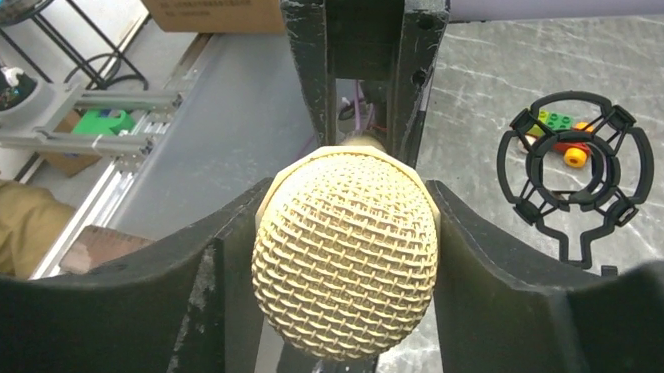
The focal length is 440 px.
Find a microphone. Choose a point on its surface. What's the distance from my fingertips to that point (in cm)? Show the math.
Where the fingertips would meet: at (352, 188), depth ≈ 14.9 cm
Microphone: at (344, 255), depth ≈ 9.8 cm
Forward = object depth - fingertip depth = 9.8 - 14.9 = -5.1 cm
Right of the fingertips ≈ 0.0 cm
Down from the fingertips ≈ 0.9 cm
Straight-line distance = √(forward² + right² + down²) = √((-5.1)² + 0.0² + 0.9²) = 5.2 cm
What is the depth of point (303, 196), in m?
0.10
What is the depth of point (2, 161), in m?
1.91
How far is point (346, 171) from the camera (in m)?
0.11
